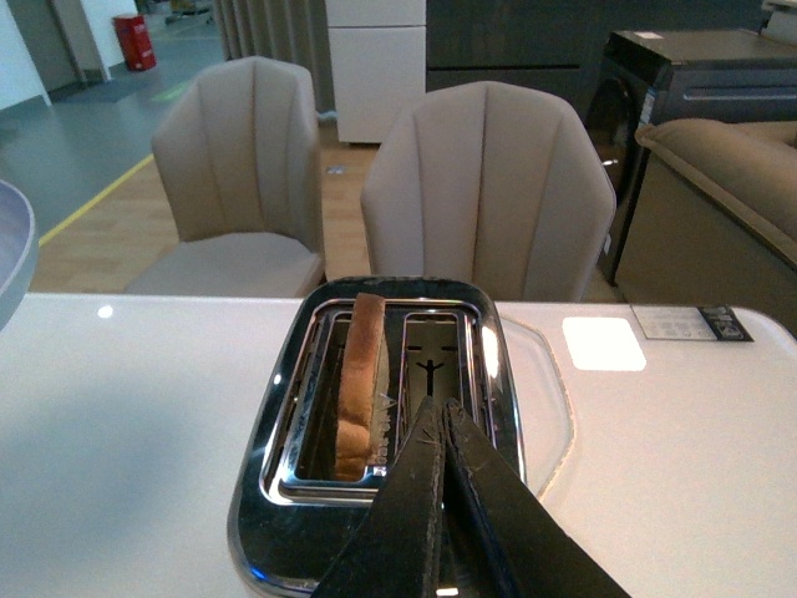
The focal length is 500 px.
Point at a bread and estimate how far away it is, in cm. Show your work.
Pixel: (364, 348)
Endpoints: (340, 385), (376, 389)
Span in the image = sqrt((376 - 340)^2 + (389 - 385)^2) = 36 px
Actual span ≈ 2.0 cm
Distance = focal length * actual span / span in the image = 500 * 2.0 / 36 = 27.8 cm
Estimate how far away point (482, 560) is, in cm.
6.9
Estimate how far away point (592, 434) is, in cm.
51.1
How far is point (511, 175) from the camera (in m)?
1.044
